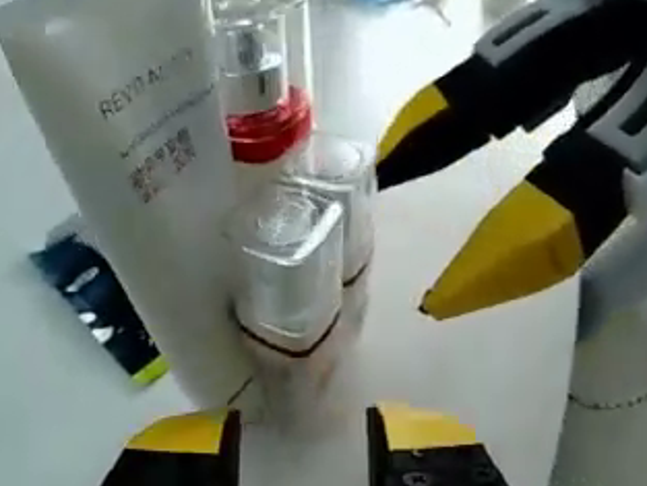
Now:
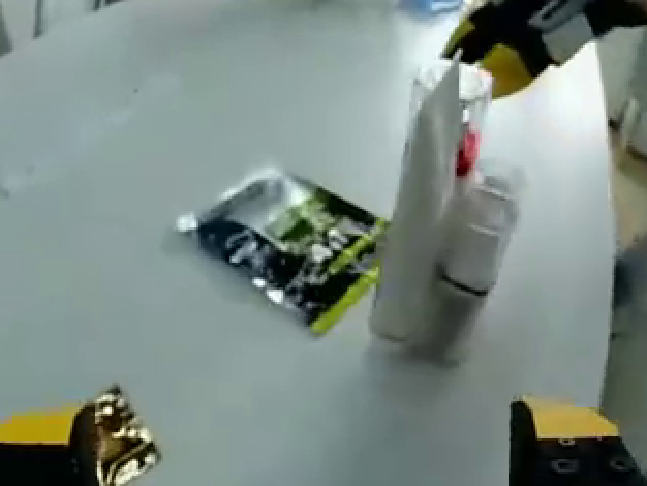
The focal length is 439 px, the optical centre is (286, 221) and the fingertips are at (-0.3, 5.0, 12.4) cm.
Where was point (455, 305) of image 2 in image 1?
[264, 360]
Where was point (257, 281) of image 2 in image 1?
[86, 317]
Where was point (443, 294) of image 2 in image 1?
[246, 348]
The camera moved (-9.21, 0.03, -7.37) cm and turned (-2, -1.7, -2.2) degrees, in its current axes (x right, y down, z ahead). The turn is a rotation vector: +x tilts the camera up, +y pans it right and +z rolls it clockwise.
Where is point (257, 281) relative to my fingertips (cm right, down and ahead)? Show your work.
Same point in image 1: (86, 317)
Lens distortion: too large to triangulate
Estimated depth ≈ 31.8 cm
Right of the camera = (x - centre x) × depth / focal length = (257 - 286) × 31.8 / 439 = -2.1 cm
Down from the camera = (y - centre y) × depth / focal length = (281 - 221) × 31.8 / 439 = 4.3 cm
From the fingertips = (right, down, depth) - fingertips = (-2.1, 4.3, 31.8) - (-0.3, 5.0, 12.4) = (-1.8, -0.7, 19.4) cm
If I closed now, would that point be between the fingertips? no
